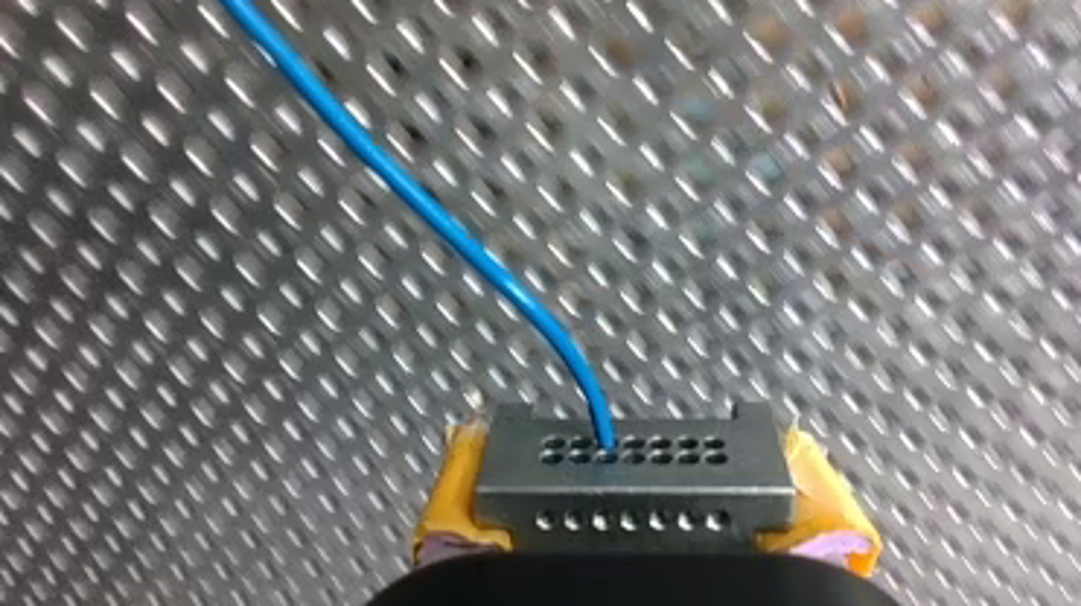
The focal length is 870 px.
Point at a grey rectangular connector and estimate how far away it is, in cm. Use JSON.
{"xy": [680, 490], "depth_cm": 11.1}
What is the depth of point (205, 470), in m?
0.337
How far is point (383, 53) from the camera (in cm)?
23.4
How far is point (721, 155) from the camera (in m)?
0.246
